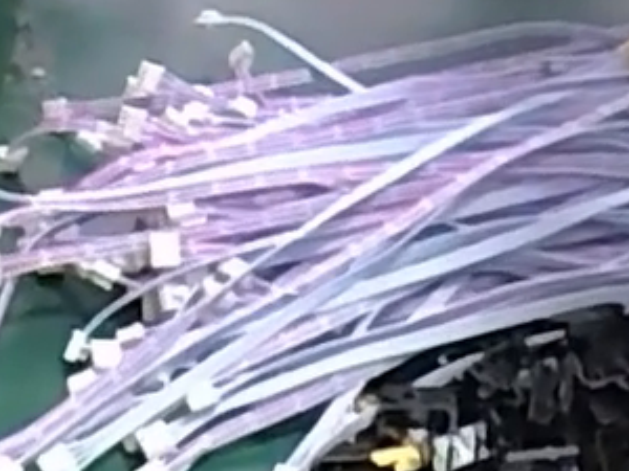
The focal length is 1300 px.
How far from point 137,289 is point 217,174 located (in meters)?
0.05

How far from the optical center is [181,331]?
42.8cm

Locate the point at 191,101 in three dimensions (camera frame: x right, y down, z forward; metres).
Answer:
(-0.049, -0.054, 0.523)

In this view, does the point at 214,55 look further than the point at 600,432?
Yes

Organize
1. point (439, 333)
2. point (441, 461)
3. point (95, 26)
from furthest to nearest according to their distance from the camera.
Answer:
point (95, 26), point (439, 333), point (441, 461)

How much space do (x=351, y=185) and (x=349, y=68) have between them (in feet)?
0.40

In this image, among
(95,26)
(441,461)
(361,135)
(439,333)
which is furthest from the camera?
(95,26)

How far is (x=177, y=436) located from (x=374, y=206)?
109mm

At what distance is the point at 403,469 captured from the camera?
1.313 ft

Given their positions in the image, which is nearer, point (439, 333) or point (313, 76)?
point (439, 333)

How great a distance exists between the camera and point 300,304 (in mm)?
438

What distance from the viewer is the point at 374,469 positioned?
40.0 cm

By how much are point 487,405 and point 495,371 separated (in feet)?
0.04

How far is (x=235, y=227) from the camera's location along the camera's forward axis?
452 millimetres

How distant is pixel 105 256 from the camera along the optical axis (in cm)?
44.9

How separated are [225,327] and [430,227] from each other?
0.271 feet

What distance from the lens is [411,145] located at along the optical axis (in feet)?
1.58

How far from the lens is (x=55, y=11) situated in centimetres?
62.2

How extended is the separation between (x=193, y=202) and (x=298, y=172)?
3.9 centimetres

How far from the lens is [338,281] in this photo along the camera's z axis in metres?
0.45

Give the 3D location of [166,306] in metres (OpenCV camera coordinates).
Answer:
(-0.051, 0.024, 0.444)

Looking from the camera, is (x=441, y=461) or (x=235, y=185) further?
(x=235, y=185)

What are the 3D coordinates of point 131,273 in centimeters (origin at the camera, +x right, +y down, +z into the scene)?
(-6.5, 1.3, 45.7)
